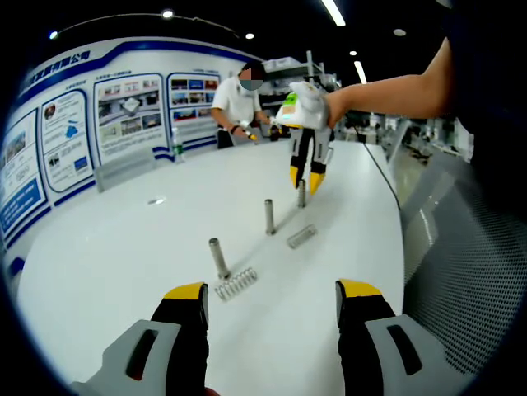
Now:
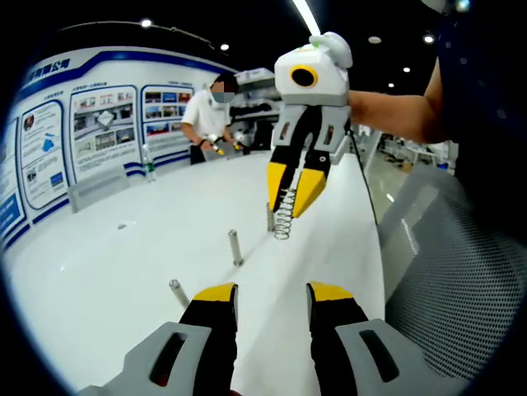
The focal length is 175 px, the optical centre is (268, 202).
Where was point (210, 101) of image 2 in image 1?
[238, 88]
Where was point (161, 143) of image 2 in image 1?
[189, 128]
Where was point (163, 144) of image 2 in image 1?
[191, 129]
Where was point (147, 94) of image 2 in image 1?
[173, 81]
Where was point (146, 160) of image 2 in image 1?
[176, 142]
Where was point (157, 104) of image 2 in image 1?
[184, 91]
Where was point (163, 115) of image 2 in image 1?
[190, 101]
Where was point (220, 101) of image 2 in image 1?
[248, 89]
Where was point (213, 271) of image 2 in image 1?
[246, 238]
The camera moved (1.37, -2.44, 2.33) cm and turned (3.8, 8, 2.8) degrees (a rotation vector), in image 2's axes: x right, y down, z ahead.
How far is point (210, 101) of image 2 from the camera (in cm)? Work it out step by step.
Same point in image 1: (238, 88)
Lens distortion: too large to triangulate
Depth ≈ 122.3 cm
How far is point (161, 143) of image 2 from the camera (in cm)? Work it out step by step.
Same point in image 1: (189, 128)
Lens distortion: too large to triangulate
Depth ≈ 196.5 cm
